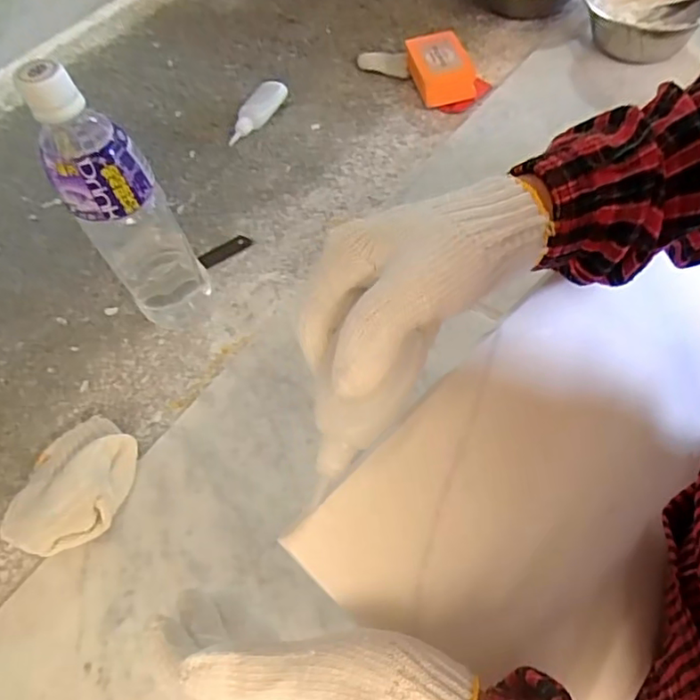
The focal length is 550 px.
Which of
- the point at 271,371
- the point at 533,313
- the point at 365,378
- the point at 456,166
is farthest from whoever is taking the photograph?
the point at 456,166

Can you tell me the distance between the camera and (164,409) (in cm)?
48.5

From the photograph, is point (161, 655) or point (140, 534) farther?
point (140, 534)

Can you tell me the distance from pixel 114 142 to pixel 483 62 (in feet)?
1.558

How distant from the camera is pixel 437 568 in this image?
11.33 inches

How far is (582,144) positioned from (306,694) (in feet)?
0.951

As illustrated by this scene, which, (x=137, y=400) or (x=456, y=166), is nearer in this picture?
(x=137, y=400)

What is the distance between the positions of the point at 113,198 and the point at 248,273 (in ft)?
0.515

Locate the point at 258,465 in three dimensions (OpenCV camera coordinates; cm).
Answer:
(-6.8, 9.2, 42.9)

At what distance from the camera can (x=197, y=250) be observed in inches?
23.66

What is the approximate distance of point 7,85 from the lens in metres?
0.814

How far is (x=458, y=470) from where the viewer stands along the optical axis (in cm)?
30.1

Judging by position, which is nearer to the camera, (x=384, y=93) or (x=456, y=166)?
(x=456, y=166)

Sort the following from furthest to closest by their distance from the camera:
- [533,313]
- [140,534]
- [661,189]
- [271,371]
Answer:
[271,371] > [140,534] > [533,313] > [661,189]

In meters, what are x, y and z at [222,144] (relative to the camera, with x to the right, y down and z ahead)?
(-0.135, -0.220, 0.694)

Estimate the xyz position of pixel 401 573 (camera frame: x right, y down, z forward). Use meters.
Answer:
(0.028, 0.119, 0.276)

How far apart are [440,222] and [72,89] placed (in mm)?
276

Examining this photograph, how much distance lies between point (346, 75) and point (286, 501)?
22.03 inches

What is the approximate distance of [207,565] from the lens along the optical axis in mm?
385

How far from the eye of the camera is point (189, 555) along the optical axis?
39.2 centimetres

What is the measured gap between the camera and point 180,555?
39.3 centimetres

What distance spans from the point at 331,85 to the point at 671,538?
0.643 meters

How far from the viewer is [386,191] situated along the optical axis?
23.91 inches
